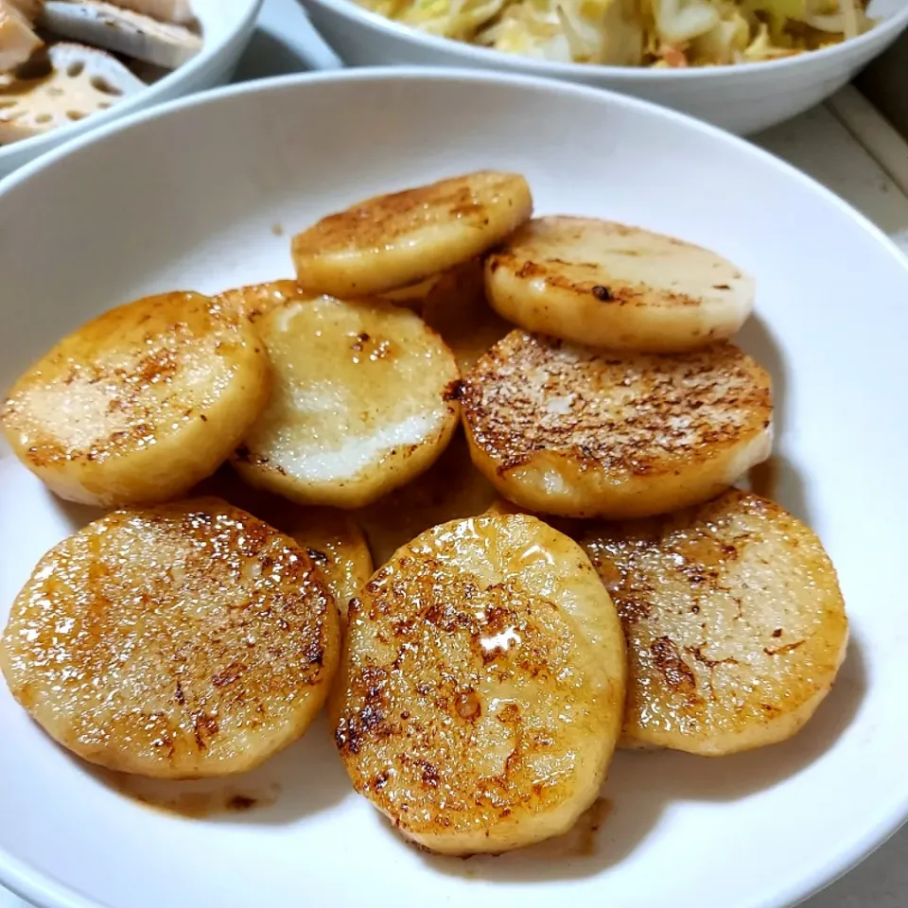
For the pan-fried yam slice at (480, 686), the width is 5 centimeters.
